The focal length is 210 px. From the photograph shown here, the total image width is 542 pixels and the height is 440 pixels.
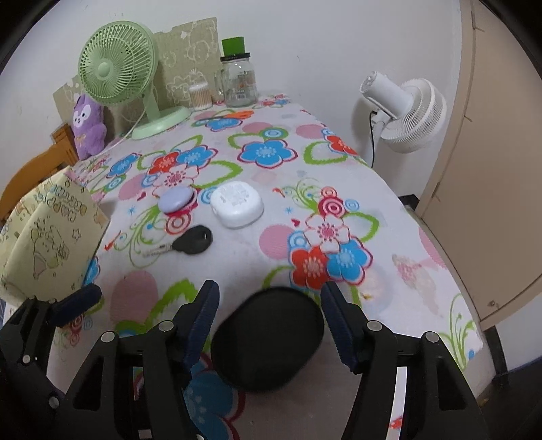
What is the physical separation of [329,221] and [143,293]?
17.9 cm

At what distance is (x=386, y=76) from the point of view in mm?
416

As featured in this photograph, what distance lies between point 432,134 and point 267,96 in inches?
18.83

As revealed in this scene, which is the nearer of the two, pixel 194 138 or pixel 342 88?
pixel 194 138

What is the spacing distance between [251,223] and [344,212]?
0.297ft

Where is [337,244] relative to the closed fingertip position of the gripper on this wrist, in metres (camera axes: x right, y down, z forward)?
(0.057, -0.026, 0.041)

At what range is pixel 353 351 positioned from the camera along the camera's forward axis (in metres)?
0.065

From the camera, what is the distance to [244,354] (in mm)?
120

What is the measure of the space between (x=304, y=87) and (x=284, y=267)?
637mm

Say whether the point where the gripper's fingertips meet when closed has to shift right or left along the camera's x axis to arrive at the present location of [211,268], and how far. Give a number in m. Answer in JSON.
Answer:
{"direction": "left", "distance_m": 0.049}

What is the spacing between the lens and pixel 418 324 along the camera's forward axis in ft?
0.381

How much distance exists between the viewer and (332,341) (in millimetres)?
121

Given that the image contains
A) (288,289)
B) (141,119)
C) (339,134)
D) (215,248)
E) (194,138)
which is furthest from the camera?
(339,134)

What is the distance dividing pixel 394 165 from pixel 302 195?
940 mm

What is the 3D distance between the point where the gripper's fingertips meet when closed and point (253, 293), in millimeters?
25

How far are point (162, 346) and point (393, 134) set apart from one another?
2.285 ft

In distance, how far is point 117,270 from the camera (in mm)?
168

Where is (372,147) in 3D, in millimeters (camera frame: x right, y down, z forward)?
(342, -279, 589)

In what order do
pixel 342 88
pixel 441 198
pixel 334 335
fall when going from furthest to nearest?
pixel 441 198, pixel 342 88, pixel 334 335

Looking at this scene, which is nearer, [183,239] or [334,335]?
[334,335]

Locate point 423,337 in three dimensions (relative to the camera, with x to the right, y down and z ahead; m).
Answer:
(0.063, 0.044, 0.060)

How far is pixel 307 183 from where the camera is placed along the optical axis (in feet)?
0.736

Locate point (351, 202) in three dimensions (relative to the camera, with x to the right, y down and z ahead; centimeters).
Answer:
(8.4, -3.0, 20.1)

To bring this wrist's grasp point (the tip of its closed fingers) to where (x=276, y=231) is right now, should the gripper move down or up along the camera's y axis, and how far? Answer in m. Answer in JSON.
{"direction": "up", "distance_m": 0.037}

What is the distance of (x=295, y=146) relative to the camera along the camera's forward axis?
28.2 cm

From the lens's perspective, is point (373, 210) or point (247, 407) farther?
point (373, 210)

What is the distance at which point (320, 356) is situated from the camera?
0.378ft
